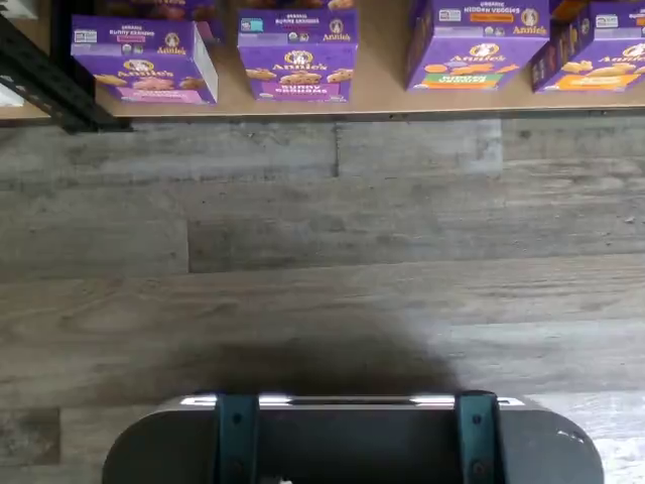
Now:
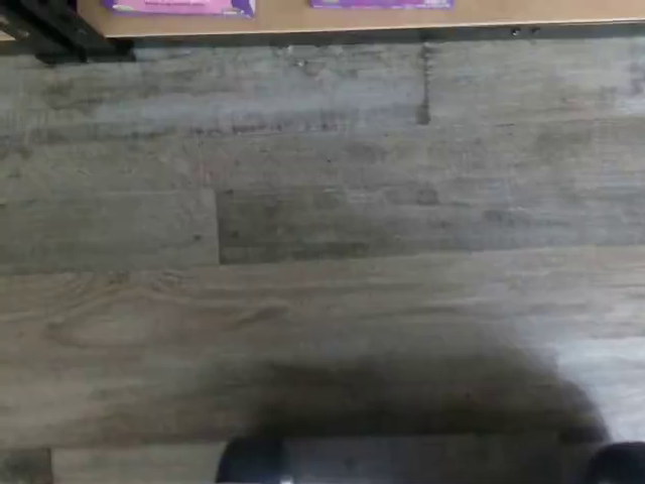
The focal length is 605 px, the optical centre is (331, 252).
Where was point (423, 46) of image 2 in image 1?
[335, 125]
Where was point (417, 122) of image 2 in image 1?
[331, 175]
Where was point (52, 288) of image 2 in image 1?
[66, 291]
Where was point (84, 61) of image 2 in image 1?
[96, 131]
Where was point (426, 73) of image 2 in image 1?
[337, 142]
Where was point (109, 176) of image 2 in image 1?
[111, 211]
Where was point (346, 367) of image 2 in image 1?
[279, 347]
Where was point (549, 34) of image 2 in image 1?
[419, 118]
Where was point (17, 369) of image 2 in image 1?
[37, 350]
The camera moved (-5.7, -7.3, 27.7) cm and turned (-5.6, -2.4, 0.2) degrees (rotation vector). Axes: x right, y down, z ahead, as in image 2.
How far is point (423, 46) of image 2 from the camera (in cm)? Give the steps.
In image 1: (335, 125)
Lens distortion: small
With the camera's turn undone = (335, 125) rotated by (5.6, 2.4, -0.2) degrees = (360, 62)
Shift in x = 360 - 423 = -63 px
Pixels from centre = 360 - 331 = 29 px
Depth = (focal length * move right - pixels from centre * move ahead) / shift = (605 * (-5.7) - 29 * 27.7) / (-63) = (-3448.5 - 803.3) / (-63) = -4251.8 / (-63) = 67.5 cm
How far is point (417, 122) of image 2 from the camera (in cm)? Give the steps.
In image 1: (331, 175)
Lens distortion: small
With the camera's turn undone = (331, 175) rotated by (5.6, 2.4, -0.2) degrees = (356, 114)
Shift in x = 356 - 417 = -61 px
Pixels from centre = 356 - 331 = 25 px
Depth = (focal length * move right - pixels from centre * move ahead) / shift = (605 * (-5.7) - 25 * 27.7) / (-61) = (-3448.5 - 692.5) / (-61) = -4141 / (-61) = 67.9 cm
